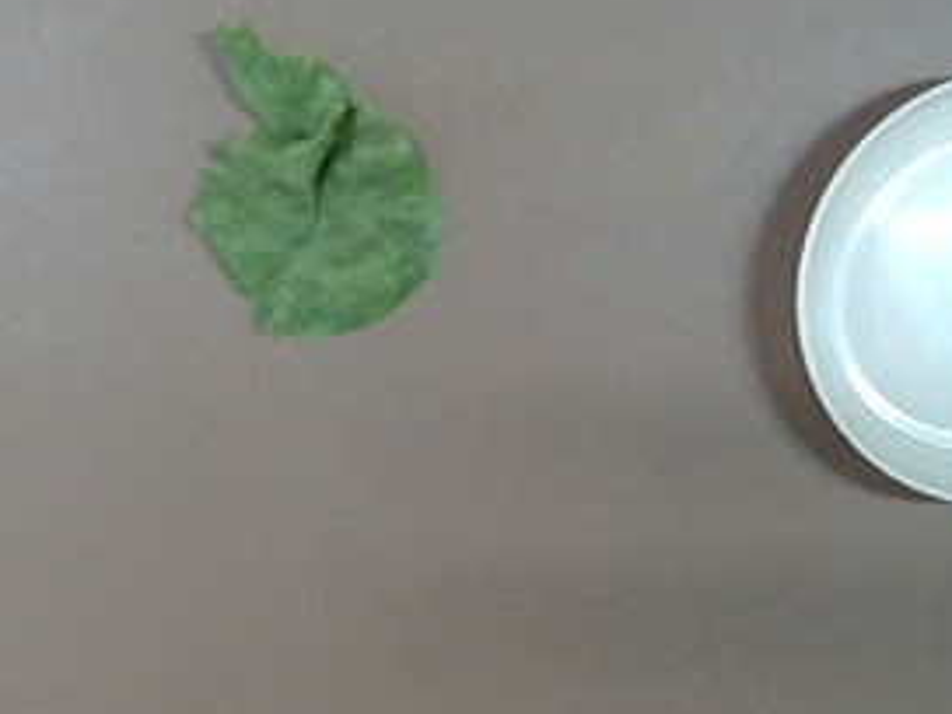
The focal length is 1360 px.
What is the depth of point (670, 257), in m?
0.629
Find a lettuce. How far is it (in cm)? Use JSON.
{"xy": [316, 208], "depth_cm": 61.8}
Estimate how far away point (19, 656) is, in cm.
64.9
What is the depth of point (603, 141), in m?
0.622
